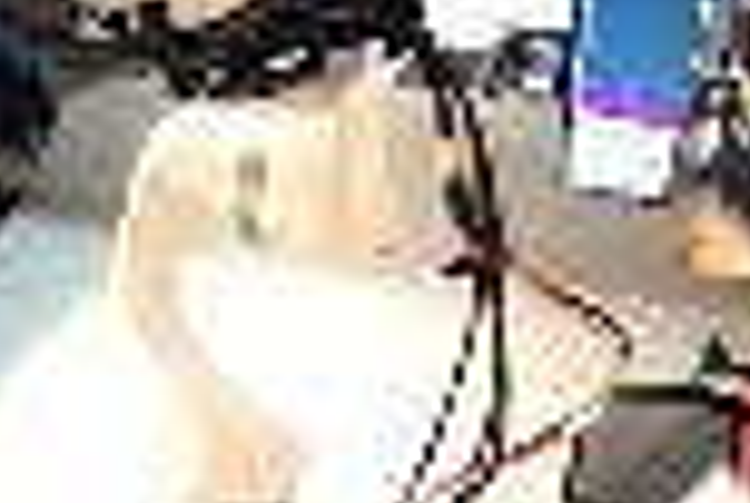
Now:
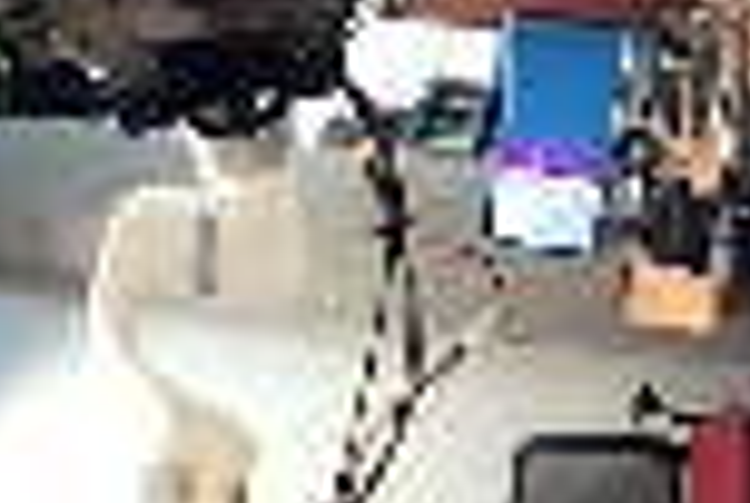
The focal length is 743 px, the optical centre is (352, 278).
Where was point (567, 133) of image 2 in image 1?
[646, 74]
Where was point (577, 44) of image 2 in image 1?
out of view
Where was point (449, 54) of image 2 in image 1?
out of view
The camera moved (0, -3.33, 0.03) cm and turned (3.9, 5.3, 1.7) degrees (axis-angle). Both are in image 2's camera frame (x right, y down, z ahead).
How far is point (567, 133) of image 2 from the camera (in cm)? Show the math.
In image 1: (646, 74)
Lens distortion: too large to triangulate
Depth by eye: about 196.9 cm
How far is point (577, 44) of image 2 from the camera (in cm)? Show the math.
In image 1: out of view, so can't triangulate
Depth by eye: about 186.4 cm
